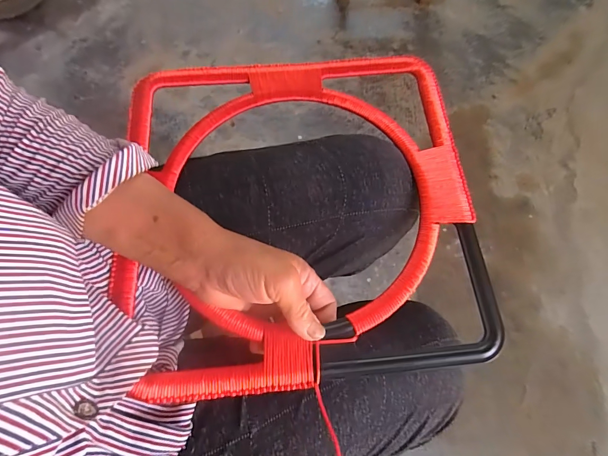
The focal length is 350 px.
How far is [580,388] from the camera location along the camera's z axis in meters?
0.65

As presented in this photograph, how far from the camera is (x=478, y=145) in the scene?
86.4 cm

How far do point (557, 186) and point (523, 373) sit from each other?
440 mm

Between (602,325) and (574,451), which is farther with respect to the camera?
(602,325)

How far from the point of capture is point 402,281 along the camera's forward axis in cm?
30.7

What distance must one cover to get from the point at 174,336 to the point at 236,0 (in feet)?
3.58

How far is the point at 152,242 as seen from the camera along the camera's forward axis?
273 mm

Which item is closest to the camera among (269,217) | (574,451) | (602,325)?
(269,217)

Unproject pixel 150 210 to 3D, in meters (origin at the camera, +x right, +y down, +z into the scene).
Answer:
(-0.120, -0.013, 0.270)

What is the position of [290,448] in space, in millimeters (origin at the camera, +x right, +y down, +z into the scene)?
(-11, 178, 279)

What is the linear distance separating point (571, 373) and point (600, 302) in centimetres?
16.1

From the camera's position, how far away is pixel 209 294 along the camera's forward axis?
280mm

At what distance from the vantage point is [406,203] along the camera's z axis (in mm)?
342

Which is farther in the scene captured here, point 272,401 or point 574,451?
point 574,451

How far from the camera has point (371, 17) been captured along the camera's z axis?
1010mm

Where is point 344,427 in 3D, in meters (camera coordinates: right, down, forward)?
(0.034, 0.170, 0.294)

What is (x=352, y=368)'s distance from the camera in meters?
0.28

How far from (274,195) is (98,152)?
0.486 ft

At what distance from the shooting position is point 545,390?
651mm

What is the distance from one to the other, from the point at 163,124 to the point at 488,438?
0.96 meters

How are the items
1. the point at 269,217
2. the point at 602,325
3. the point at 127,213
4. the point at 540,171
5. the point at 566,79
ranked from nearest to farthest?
the point at 127,213 < the point at 269,217 < the point at 602,325 < the point at 540,171 < the point at 566,79

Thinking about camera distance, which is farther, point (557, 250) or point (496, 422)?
point (557, 250)

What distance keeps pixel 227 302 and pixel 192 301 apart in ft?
0.12
